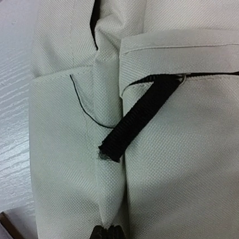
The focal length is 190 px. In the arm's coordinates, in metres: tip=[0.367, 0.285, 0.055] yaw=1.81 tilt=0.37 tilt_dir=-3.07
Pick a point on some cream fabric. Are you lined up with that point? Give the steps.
Cream fabric: pixel (110, 215)
Spot straight below the gripper: (115, 231)
Gap right in the picture ≈ -0.002 m
Gap up in the picture ≈ 0.008 m
Picture right, in the arm's axes = (cos(yaw), sin(yaw)) = (cos(1.81), sin(1.81)) = (-0.237, 0.972)
Picture up, in the arm's axes = (-sin(yaw), cos(yaw)) = (-0.972, -0.237)
Move = gap right * picture right + gap up * picture up = -0.002 * (-0.237, 0.972) + 0.008 * (-0.972, -0.237) = (-0.007, -0.004) m
Target = tip + move = (0.367, 0.285) + (-0.007, -0.004) = (0.360, 0.281) m
Distance to move = sqrt((-0.007)^2 + (-0.004)^2) = 0.008 m
Lined up (within 0.02 m)? 0.008 < 0.02, so yes
